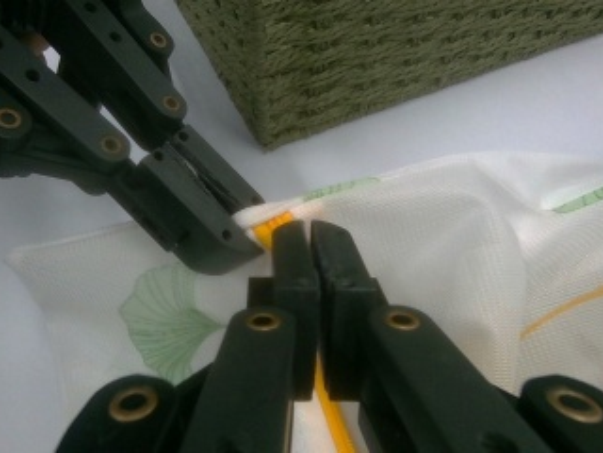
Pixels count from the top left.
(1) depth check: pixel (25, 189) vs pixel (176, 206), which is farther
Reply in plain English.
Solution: Of pixel (25, 189) and pixel (176, 206), the more distant from the viewpoint is pixel (25, 189).
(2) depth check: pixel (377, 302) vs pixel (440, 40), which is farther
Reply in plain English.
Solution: Of pixel (377, 302) and pixel (440, 40), the more distant from the viewpoint is pixel (440, 40).
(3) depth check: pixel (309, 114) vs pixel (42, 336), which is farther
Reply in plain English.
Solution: Of pixel (309, 114) and pixel (42, 336), the more distant from the viewpoint is pixel (309, 114).
